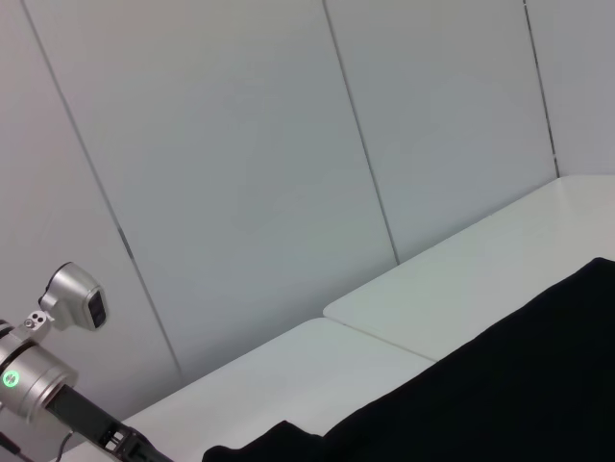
Q1. which is deeper the spot at <250, 390> or the spot at <95, 425>
A1. the spot at <250, 390>

Q2. which is deeper the spot at <13, 105> or the spot at <530, 391>
A2. the spot at <13, 105>

Q3. which is deeper the spot at <498, 102> or the spot at <168, 212>
A3. the spot at <498, 102>

